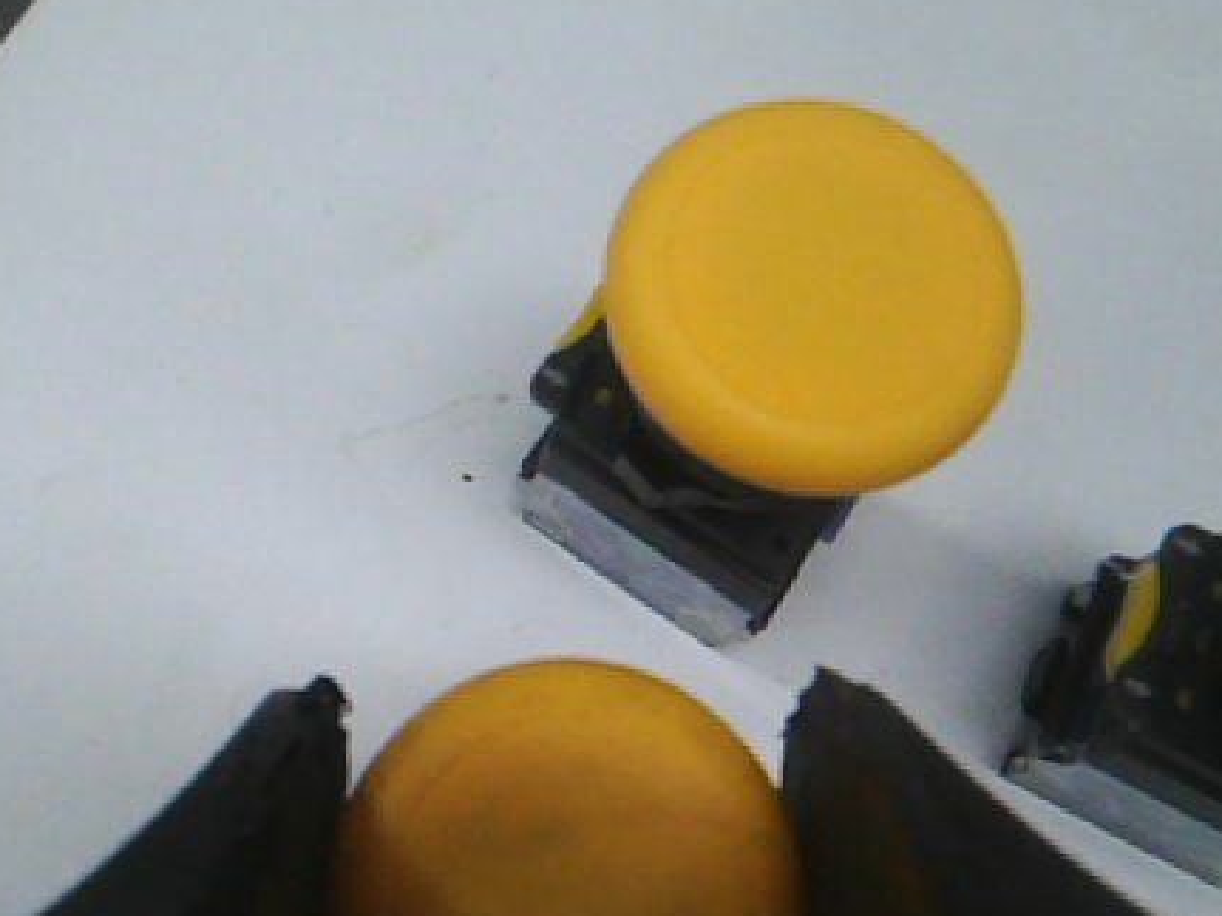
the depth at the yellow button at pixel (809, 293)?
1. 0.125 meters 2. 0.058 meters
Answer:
1
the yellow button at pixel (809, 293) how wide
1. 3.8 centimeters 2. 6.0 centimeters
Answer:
1
